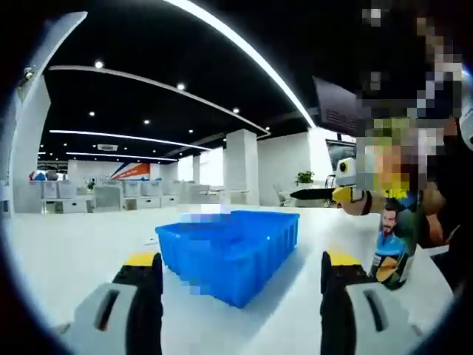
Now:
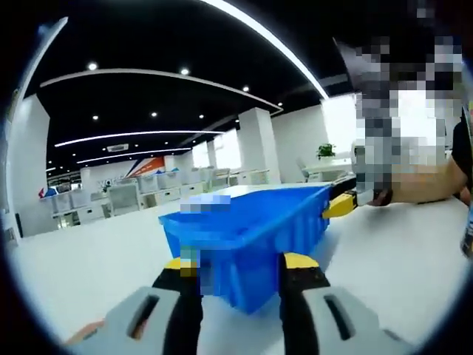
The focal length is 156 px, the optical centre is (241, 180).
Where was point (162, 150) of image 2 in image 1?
[149, 157]
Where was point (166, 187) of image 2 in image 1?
[148, 194]
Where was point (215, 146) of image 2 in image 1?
[200, 161]
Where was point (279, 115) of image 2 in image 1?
[265, 139]
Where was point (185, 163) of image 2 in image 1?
[169, 173]
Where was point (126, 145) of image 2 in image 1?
[116, 146]
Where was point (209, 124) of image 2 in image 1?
[197, 139]
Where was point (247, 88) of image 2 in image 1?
[237, 110]
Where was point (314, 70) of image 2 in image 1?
[303, 99]
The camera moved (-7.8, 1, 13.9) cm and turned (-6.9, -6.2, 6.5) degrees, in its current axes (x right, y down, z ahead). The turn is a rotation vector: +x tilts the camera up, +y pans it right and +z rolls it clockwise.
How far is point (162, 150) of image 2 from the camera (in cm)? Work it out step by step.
Same point in image 1: (149, 157)
Lens distortion: too large to triangulate
Depth by eye ≈ 584.5 cm
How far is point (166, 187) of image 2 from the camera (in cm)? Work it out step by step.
Same point in image 1: (148, 194)
Lens distortion: too large to triangulate
Depth by eye ≈ 208.6 cm
